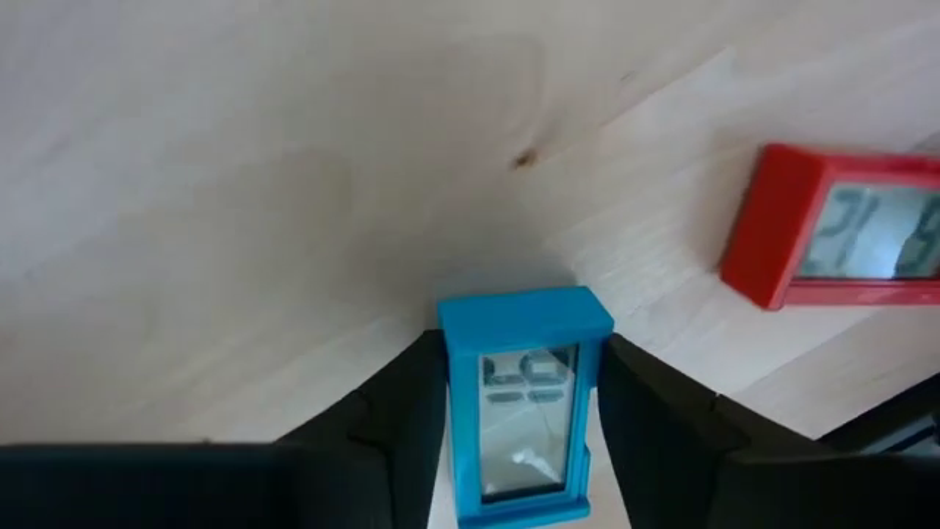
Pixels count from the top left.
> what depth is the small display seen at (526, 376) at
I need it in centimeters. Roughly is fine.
10
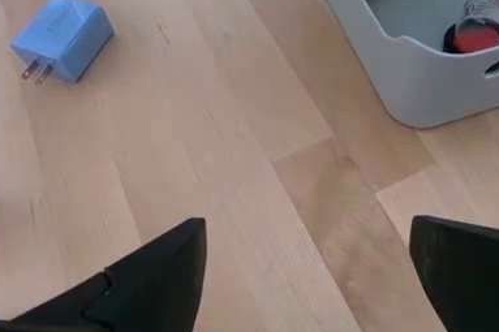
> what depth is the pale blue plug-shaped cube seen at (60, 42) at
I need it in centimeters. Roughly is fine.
30
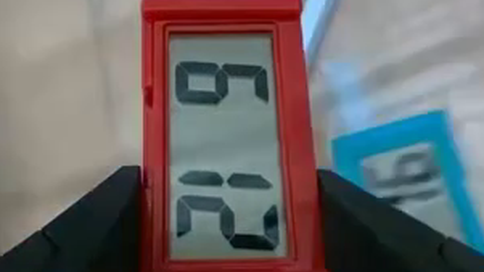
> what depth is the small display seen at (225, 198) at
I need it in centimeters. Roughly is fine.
10
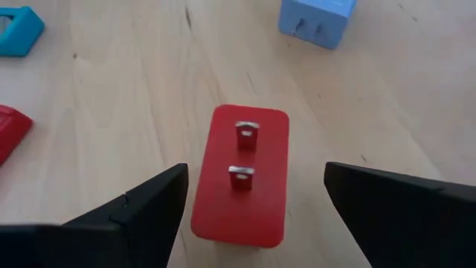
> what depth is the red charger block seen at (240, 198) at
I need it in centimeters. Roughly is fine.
7
